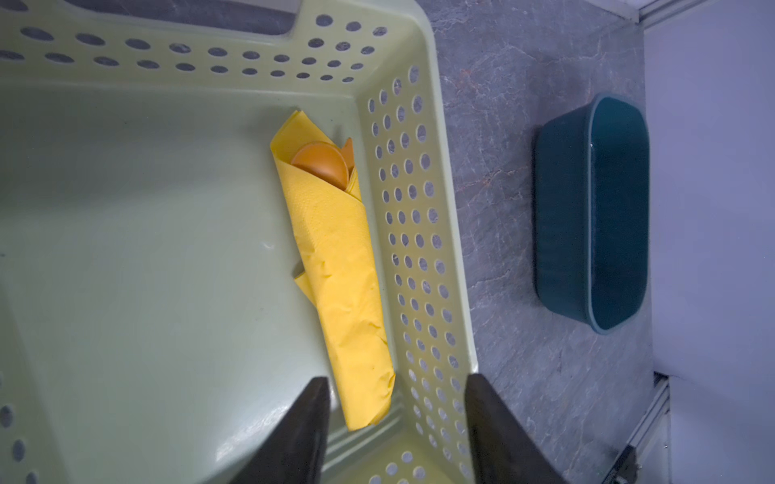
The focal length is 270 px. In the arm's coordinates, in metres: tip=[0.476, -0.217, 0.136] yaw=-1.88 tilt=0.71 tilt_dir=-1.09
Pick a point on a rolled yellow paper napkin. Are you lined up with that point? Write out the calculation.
Rolled yellow paper napkin: pixel (335, 259)
Going straight down, the gripper lands at: (305, 318)
Offset right in the image ≈ 0.012 m
Offset up in the image ≈ 0.039 m
Image right, in the arm's axes = (cos(yaw), sin(yaw)) = (cos(-1.88), sin(-1.88)) = (-0.304, -0.953)
Image up, in the arm's axes = (-sin(yaw), cos(yaw)) = (0.953, -0.304)
Move = offset right × image right + offset up × image up = 0.012 × (-0.304, -0.953) + 0.039 × (0.953, -0.304) = (0.034, -0.023) m
Goal = tip + move = (0.476, -0.217) + (0.034, -0.023) = (0.510, -0.240) m
Distance to move = √(0.034² + (-0.023)²) = 0.041 m
Lined up (within 0.02 m)? 0.041 ≥ 0.02, so no
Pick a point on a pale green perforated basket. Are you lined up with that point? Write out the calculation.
Pale green perforated basket: pixel (415, 234)
Going straight down, the gripper lands at: (305, 318)
Offset right in the image ≈ 0.056 m
Offset up in the image ≈ 0.055 m
Image right, in the arm's axes = (cos(yaw), sin(yaw)) = (cos(-1.88), sin(-1.88)) = (-0.304, -0.953)
Image up, in the arm's axes = (-sin(yaw), cos(yaw)) = (0.953, -0.304)
Move = offset right × image right + offset up × image up = 0.056 × (-0.304, -0.953) + 0.055 × (0.953, -0.304) = (0.035, -0.070) m
Goal = tip + move = (0.476, -0.217) + (0.035, -0.070) = (0.511, -0.287) m
Distance to move = √(0.035² + (-0.070)²) = 0.078 m
Lined up (within 0.02 m)? 0.078 ≥ 0.02, so no
